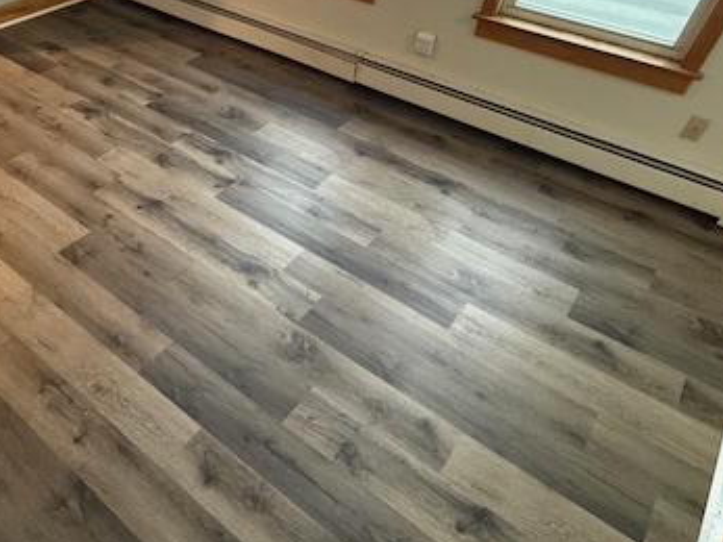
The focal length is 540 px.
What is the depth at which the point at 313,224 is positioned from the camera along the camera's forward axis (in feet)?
7.12

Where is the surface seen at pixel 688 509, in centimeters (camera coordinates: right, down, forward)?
(83, 62, 165)

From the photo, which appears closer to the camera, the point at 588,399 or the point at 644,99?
the point at 588,399

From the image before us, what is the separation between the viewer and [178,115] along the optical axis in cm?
254

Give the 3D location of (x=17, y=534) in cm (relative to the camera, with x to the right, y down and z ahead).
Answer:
(-84, 65, 119)

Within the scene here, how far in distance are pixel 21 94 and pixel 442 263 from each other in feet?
7.34

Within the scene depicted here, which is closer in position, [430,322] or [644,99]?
[430,322]

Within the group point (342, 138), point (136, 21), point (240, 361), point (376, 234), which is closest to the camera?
point (240, 361)

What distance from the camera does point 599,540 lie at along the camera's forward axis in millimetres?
1533

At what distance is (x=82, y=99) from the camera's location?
2.51m

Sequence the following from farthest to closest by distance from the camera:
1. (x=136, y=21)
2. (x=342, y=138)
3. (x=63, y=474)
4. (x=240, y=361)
1. (x=136, y=21)
2. (x=342, y=138)
3. (x=240, y=361)
4. (x=63, y=474)

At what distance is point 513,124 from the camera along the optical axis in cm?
274

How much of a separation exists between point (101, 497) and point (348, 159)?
69.1 inches

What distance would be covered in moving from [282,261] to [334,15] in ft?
5.30

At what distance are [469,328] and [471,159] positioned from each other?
1026mm

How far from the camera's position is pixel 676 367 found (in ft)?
6.53

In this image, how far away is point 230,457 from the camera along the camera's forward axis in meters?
1.44

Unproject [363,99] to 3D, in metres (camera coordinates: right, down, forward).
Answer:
(-0.02, -0.94, 2.93)

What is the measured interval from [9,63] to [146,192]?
1452 mm

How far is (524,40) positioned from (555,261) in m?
1.02

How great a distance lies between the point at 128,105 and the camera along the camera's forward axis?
8.32ft

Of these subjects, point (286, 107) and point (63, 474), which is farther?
point (286, 107)

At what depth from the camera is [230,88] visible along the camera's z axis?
110 inches
